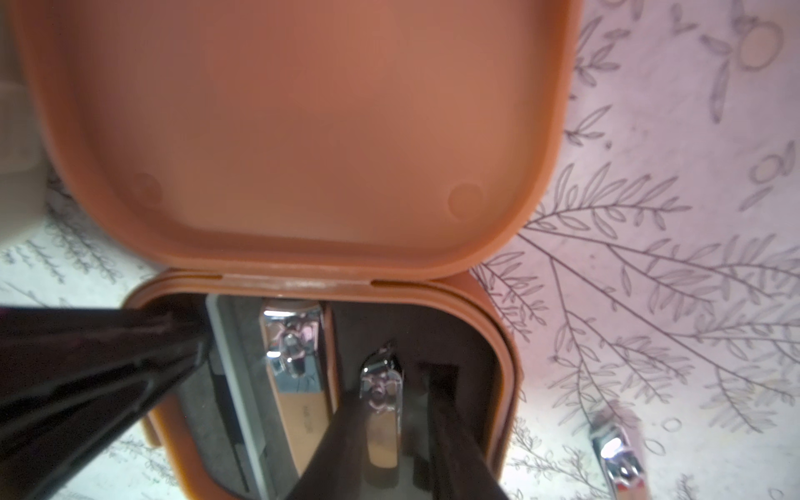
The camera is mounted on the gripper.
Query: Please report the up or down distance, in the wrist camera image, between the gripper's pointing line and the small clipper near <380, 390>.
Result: 1.4 cm up
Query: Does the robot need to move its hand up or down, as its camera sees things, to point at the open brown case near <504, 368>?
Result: up
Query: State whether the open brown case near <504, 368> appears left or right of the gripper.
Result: right
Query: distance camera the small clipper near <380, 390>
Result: ~8.4 cm
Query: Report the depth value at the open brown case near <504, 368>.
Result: ~7.2 cm
